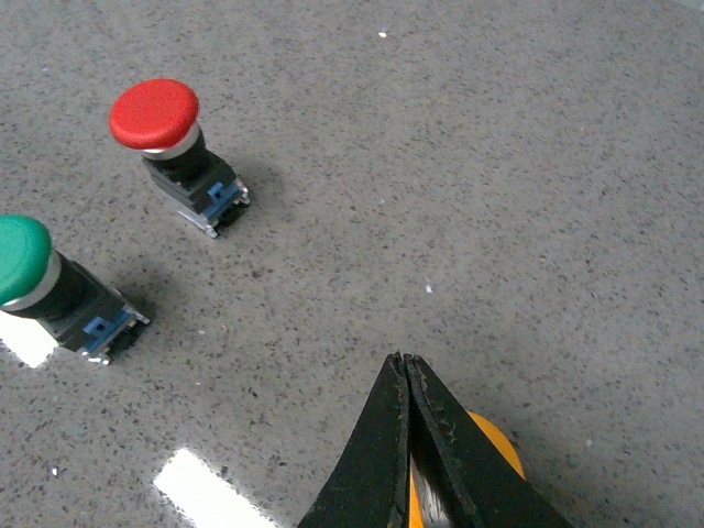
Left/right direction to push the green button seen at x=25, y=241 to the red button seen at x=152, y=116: right.
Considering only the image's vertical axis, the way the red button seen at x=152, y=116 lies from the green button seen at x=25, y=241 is up.
